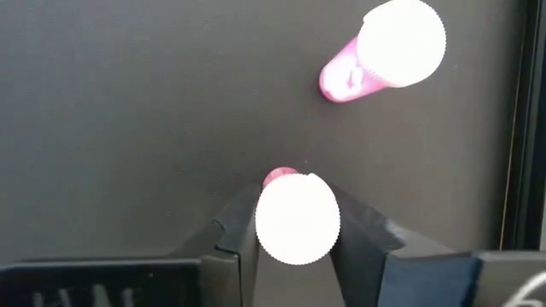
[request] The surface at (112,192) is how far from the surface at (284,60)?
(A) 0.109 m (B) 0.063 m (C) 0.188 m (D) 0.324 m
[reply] A
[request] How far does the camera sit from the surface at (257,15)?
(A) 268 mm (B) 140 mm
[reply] B
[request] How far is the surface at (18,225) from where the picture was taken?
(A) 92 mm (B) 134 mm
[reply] B
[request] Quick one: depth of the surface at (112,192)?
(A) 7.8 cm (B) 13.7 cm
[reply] B
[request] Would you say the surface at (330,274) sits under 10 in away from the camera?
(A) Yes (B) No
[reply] A
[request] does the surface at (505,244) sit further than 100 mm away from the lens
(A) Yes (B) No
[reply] A
